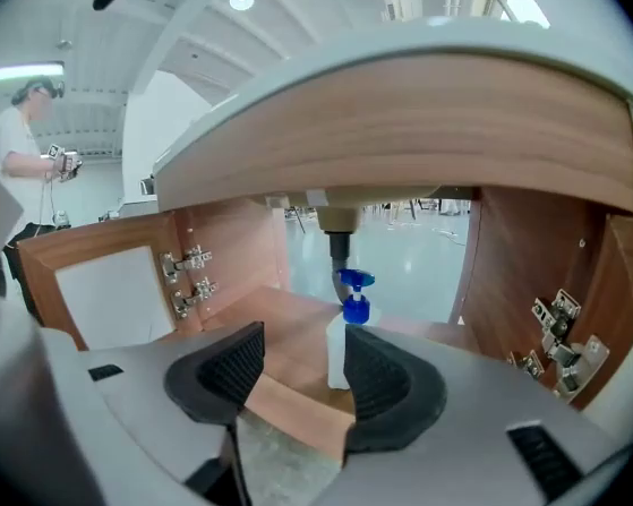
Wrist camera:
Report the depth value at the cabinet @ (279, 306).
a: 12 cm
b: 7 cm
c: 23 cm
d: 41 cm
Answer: d
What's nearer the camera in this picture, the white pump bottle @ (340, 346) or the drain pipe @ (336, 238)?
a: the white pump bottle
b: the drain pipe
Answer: a
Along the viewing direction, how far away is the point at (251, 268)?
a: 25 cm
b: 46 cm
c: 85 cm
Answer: b
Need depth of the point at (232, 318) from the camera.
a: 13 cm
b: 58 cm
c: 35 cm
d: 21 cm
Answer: c
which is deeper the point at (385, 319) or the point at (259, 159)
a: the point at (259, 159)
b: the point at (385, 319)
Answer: b
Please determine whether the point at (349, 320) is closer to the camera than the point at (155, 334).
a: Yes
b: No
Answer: a
